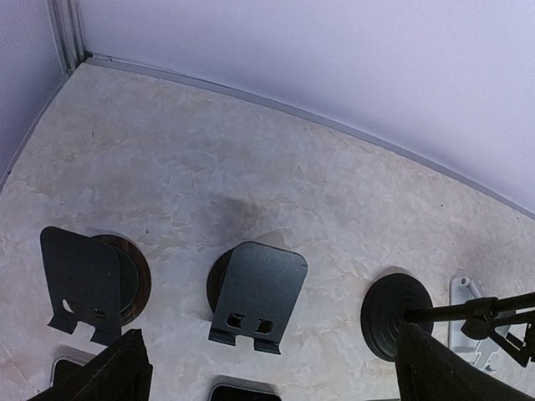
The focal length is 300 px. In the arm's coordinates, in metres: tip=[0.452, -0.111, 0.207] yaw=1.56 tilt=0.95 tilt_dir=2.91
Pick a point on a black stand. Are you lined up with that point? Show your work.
Black stand: pixel (396, 301)
Where the gripper would land if it went straight down: (215, 340)
Gap right in the picture ≈ 0.212 m
Gap up in the picture ≈ 0.035 m
Picture right, in the arm's axes = (cos(yaw), sin(yaw)) = (cos(1.56), sin(1.56)) = (0.011, 1.000)
Picture up, in the arm's axes = (-sin(yaw), cos(yaw)) = (-1.000, 0.011)
Move = gap right · picture right + gap up · picture up = 0.212 · (0.011, 1.000) + 0.035 · (-1.000, 0.011) = (-0.033, 0.212) m
Goal = tip + move = (0.452, -0.111) + (-0.033, 0.212) = (0.419, 0.101) m
Length of the move = √((-0.033)² + 0.212²) = 0.215 m
Lined up (within 0.02 m)? 0.215 ≥ 0.02, so no
